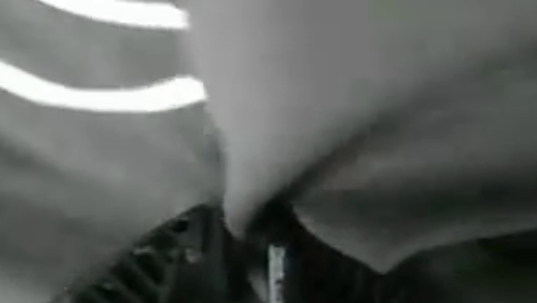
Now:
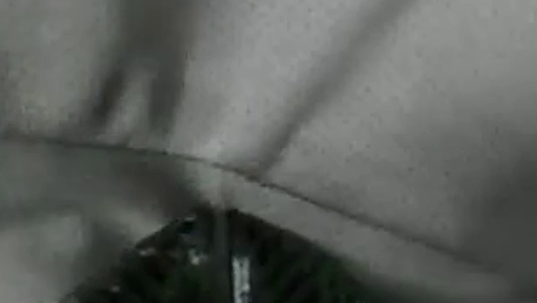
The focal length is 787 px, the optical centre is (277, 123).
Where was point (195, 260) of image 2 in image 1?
moved
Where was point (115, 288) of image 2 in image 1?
on the gripper
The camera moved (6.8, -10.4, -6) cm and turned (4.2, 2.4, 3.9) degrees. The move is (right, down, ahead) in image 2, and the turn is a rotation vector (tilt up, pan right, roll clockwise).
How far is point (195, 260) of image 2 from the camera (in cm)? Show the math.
Same point in image 1: it moved, so can't triangulate
Estimated depth ≈ 11.7 cm
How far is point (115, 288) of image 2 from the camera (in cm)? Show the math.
Same point in image 1: it moves with the camera, so can't triangulate
Estimated depth ≈ 10.8 cm
